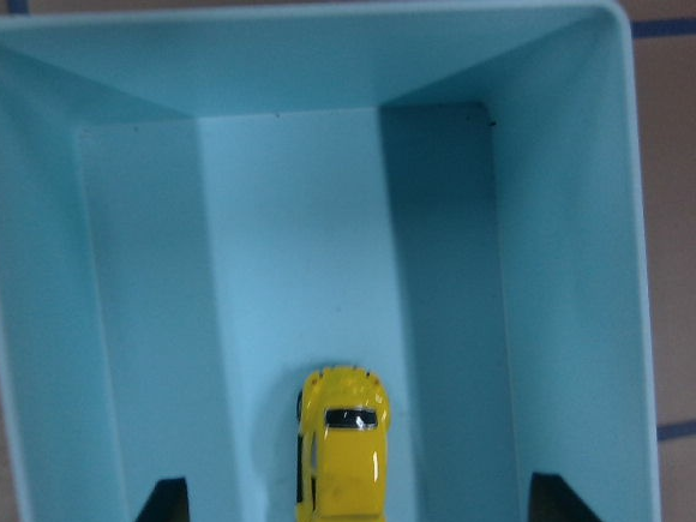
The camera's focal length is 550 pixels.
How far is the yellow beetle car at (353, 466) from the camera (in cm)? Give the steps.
Real size ≈ 4.5 cm
Edges: (298, 465), (385, 467)
Size in pixels = sqrt((385 - 298)^2 + (467 - 465)^2) = 87 px
Depth = focal length * real size / size in pixels = 550 * 4.5 / 87 = 28.4 cm
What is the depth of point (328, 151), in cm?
29.7
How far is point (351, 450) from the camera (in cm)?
26.4
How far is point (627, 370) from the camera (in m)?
0.230
